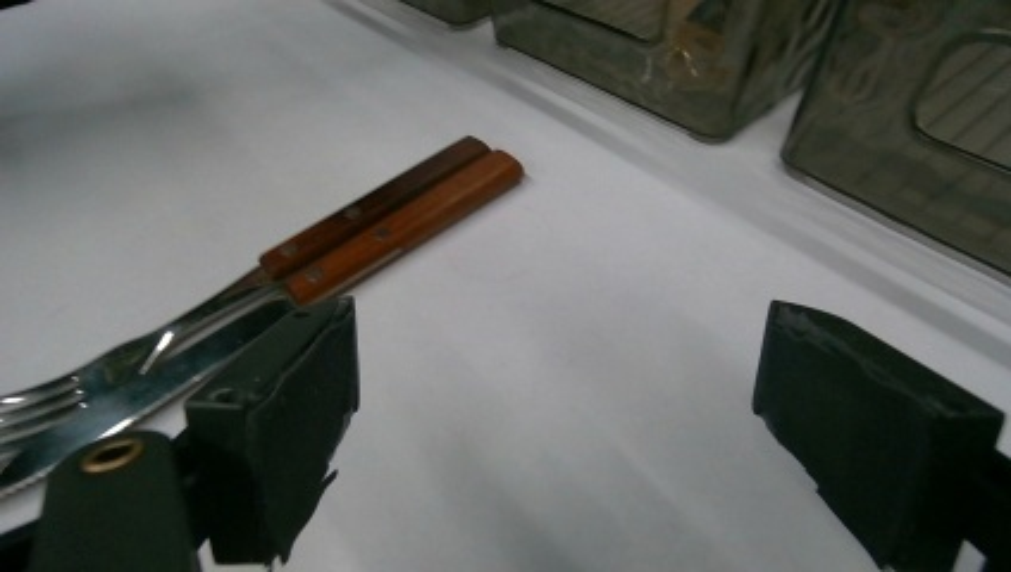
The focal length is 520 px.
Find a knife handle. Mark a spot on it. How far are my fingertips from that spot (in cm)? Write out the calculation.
Where the fingertips would meet: at (546, 316), depth ≈ 11.2 cm
Knife handle: at (466, 191), depth ≈ 19.3 cm
Forward = object depth - fingertip depth = 19.3 - 11.2 = 8.1 cm
Right of the fingertips ≈ -2.3 cm
Down from the fingertips ≈ -4.1 cm
Distance = √(forward² + right² + down²) = √(8.1² + (-2.3)² + (-4.1)²) = 9.4 cm
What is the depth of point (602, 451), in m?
0.135
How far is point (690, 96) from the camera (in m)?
0.206
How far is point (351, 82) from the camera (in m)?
0.277
